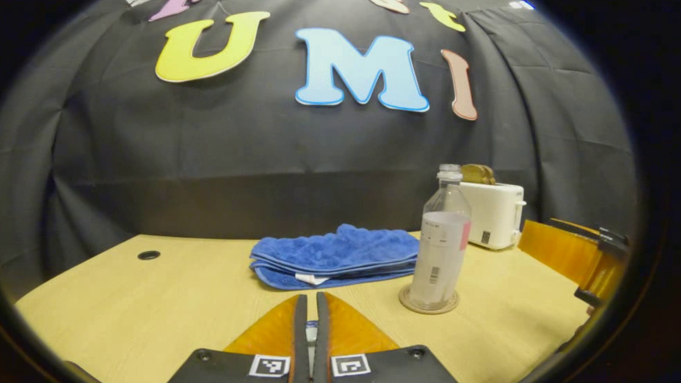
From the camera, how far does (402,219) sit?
618mm

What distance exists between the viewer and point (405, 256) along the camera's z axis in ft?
1.208

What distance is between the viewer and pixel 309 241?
43.7 centimetres

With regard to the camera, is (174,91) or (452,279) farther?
(174,91)

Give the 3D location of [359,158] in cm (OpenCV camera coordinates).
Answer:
(5.0, -9.7, 56.4)

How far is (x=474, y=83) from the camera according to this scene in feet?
2.154

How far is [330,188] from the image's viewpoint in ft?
1.817

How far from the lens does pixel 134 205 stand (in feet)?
1.361

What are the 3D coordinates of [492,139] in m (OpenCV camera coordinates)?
(0.607, -0.231, 0.693)

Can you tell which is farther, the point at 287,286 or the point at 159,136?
the point at 159,136

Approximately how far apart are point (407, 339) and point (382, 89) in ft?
2.111

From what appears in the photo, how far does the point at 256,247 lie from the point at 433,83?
2.432ft

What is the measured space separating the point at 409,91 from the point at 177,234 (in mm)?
823

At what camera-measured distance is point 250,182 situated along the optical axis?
49.7 centimetres

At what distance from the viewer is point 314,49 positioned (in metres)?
0.510

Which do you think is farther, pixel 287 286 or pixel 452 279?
pixel 287 286

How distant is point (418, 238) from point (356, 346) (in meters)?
0.537
